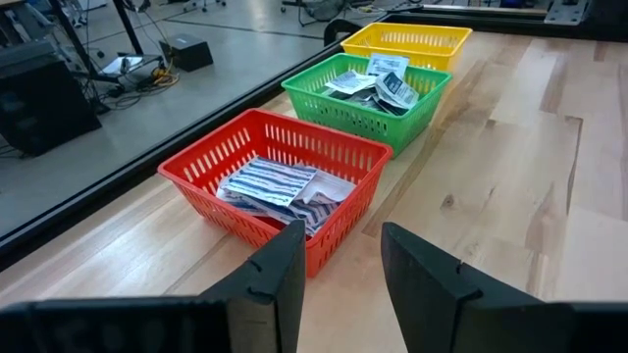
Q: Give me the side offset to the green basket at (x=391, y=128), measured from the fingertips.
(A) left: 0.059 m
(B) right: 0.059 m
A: (B)
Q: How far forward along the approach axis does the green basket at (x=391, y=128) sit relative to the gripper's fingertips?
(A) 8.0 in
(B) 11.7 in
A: (A)
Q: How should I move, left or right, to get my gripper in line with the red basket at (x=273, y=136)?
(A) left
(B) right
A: (A)
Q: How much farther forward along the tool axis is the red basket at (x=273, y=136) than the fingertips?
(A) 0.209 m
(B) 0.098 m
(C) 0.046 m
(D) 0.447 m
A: (A)
